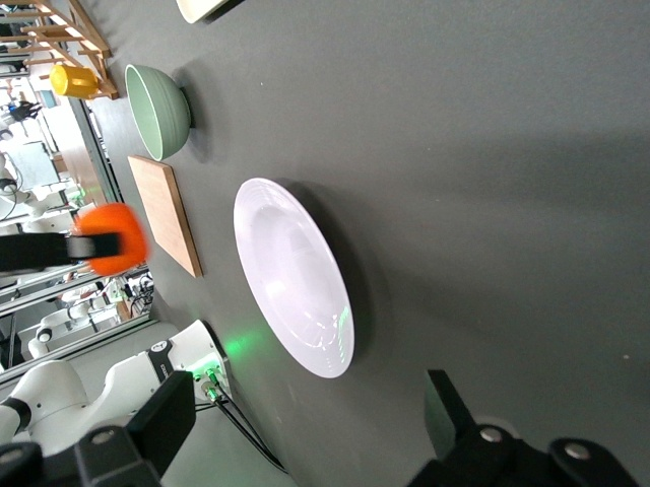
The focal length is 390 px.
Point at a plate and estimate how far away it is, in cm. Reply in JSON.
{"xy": [291, 273], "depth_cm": 45.1}
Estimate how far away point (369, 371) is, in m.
0.40
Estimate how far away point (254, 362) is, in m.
0.74
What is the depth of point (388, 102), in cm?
26.3
